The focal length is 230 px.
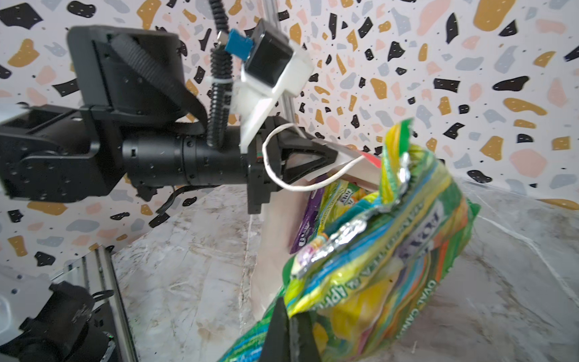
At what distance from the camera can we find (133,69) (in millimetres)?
159

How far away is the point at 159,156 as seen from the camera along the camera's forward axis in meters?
0.195

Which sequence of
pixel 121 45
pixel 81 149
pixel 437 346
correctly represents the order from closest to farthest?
pixel 121 45
pixel 81 149
pixel 437 346

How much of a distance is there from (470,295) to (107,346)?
59.6 centimetres

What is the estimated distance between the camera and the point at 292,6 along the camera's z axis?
27.19 inches

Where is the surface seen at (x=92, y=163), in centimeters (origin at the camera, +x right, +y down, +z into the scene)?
(-15.5, -1.3, 17.7)

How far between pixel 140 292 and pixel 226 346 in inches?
9.43

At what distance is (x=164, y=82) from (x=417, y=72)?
0.569 meters

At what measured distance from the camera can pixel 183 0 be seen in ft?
1.928

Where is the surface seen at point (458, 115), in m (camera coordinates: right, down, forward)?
(0.386, -0.140, 0.516)

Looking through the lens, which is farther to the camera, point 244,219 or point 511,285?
point 244,219

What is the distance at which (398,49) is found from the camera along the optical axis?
54.0 cm

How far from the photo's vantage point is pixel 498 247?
0.400 meters

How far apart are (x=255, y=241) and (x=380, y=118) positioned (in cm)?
47.9

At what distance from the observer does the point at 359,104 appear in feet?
2.251

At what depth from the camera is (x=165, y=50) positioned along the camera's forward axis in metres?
0.163

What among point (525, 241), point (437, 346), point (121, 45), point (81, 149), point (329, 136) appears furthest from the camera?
point (329, 136)

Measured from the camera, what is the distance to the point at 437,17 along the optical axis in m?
0.462

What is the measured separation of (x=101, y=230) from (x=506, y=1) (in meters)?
0.997

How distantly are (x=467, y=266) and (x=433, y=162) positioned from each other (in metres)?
0.413

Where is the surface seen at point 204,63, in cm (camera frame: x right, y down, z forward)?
(-25.0, -32.3, 66.4)

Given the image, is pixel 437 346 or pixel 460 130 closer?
pixel 437 346

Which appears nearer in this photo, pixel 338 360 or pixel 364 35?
pixel 338 360
